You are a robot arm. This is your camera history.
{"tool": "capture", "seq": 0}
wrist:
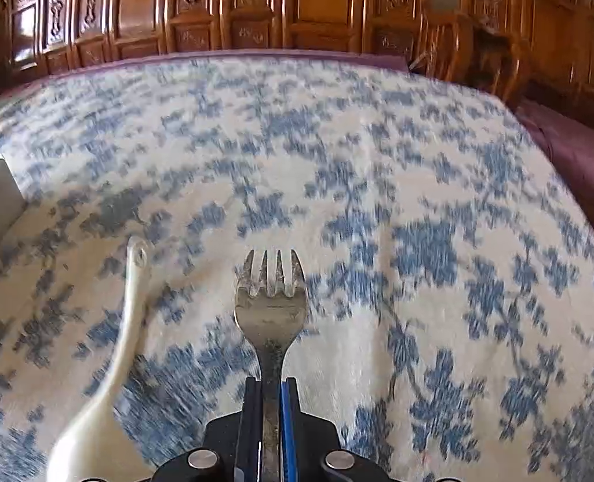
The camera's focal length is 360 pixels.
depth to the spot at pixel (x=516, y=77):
548 millimetres.
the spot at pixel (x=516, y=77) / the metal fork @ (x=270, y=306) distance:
704 millimetres.
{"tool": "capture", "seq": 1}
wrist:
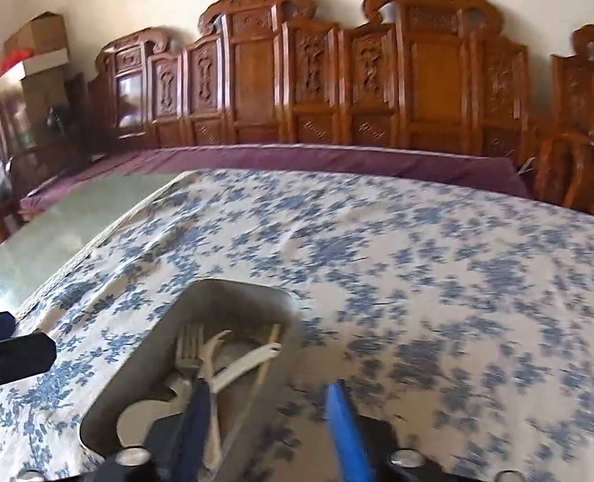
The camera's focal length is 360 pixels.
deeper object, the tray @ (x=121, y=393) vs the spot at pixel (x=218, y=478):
The tray @ (x=121, y=393).
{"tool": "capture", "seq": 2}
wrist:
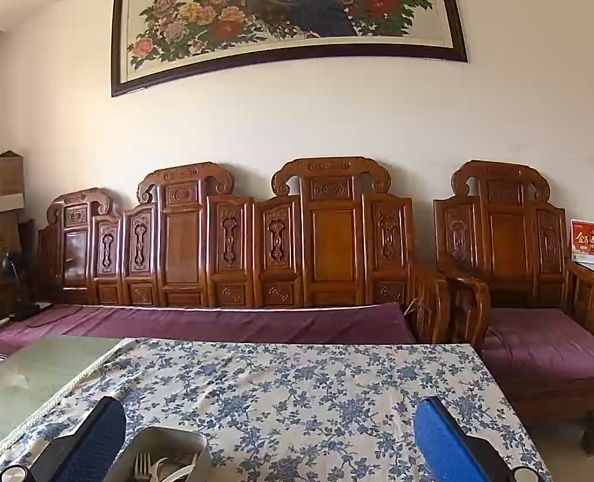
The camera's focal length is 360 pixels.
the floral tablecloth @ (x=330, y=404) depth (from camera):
623 millimetres.
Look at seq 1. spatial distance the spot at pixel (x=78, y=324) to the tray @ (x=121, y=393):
189 millimetres.
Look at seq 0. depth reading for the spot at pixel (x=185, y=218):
243 millimetres.
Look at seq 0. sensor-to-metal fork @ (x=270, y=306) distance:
131 millimetres.
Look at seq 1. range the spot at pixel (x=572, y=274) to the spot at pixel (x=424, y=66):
985 millimetres.
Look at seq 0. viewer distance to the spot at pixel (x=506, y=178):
314 millimetres.
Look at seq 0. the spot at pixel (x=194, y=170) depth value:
290 millimetres.
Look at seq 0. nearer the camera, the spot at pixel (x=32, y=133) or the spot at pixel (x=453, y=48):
The spot at pixel (x=32, y=133).
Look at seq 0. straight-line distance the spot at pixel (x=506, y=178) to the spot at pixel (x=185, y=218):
301 millimetres.
